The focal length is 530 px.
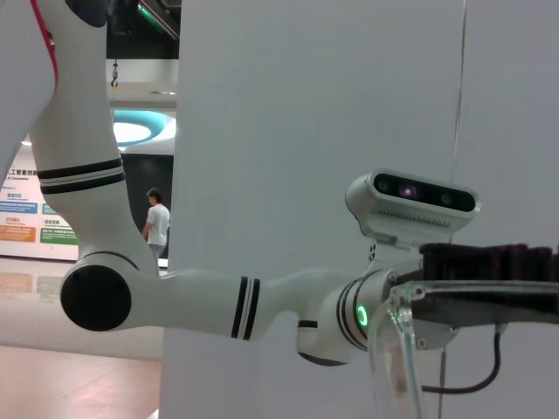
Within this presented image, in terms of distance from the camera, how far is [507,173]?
72.2cm

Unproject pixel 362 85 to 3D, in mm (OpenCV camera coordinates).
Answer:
(110, -178, 753)

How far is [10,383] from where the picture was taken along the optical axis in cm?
337.8

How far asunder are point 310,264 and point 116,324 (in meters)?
0.338

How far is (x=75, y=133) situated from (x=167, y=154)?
4.765 m

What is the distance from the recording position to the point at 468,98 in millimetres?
736

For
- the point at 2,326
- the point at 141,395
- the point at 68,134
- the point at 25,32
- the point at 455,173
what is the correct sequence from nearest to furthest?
the point at 25,32 → the point at 68,134 → the point at 455,173 → the point at 141,395 → the point at 2,326

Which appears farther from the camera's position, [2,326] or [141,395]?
[2,326]

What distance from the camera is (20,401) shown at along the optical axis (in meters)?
3.125

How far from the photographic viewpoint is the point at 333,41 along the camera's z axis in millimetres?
761

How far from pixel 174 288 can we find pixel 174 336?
0.307m

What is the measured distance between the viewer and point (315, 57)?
0.764m

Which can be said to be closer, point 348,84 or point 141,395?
point 348,84

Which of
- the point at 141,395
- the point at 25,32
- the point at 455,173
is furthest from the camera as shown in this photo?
the point at 141,395

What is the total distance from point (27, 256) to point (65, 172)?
513.2 centimetres

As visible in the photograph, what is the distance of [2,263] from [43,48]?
537.1cm

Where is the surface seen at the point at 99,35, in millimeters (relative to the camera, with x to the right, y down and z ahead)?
(-154, -146, 442)

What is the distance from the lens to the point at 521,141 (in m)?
0.722

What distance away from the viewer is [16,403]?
307.9cm

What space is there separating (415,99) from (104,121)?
0.445 meters

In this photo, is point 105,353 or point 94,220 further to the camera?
point 105,353

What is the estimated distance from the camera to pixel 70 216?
0.475 meters

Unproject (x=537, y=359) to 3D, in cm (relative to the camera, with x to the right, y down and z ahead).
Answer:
(32.6, 19.2, 69.1)
